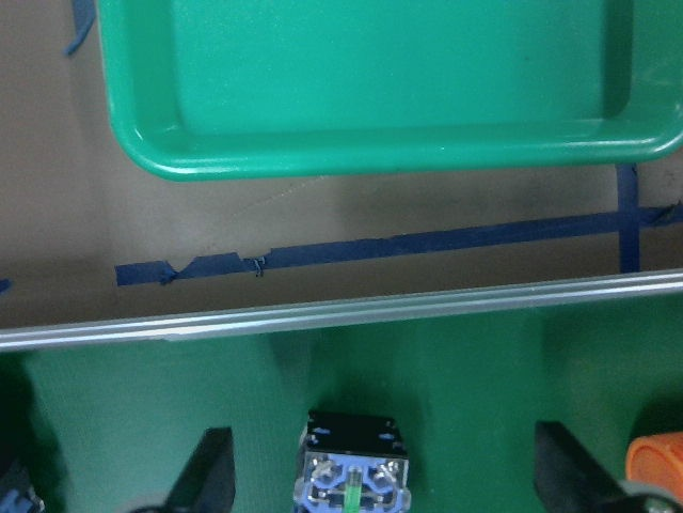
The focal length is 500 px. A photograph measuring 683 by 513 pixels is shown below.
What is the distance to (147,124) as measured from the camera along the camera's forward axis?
208 millimetres

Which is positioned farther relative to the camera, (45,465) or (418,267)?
(418,267)

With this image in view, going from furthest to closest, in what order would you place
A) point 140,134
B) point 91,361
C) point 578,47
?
point 578,47, point 140,134, point 91,361

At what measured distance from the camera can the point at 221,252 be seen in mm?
239

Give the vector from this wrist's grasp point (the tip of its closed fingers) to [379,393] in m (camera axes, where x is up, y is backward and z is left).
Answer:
(0.008, -0.020, -0.001)

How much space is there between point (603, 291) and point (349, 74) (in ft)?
0.46

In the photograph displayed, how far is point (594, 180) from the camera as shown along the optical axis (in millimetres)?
238

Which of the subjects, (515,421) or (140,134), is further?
(140,134)

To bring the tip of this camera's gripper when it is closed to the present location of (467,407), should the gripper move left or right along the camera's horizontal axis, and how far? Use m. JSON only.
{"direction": "right", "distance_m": 0.033}

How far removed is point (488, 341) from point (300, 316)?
6.7cm

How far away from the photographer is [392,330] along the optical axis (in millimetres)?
176

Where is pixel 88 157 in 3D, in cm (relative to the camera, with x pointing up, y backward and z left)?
(4.6, -23.1, 11.9)

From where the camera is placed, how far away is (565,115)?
23.1 centimetres

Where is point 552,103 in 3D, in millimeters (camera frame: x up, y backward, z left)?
(71, -230, -97)

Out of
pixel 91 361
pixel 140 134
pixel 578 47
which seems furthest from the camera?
pixel 578 47

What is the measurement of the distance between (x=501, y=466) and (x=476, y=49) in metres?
0.18

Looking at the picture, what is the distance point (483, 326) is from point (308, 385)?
0.07 m

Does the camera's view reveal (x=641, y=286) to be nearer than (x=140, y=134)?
Yes

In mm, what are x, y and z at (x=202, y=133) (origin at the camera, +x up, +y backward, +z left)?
(57, -228, 65)

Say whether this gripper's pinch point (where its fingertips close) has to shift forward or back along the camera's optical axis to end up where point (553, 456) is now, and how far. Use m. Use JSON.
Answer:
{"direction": "back", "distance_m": 0.029}

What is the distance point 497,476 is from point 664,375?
71 millimetres

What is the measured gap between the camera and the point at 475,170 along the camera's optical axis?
0.774ft

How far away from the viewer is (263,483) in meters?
0.18

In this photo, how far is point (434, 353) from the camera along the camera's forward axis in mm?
178

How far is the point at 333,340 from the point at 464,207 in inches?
4.03

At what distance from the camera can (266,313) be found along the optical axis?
7.17 inches

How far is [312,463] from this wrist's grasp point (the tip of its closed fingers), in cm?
3.0
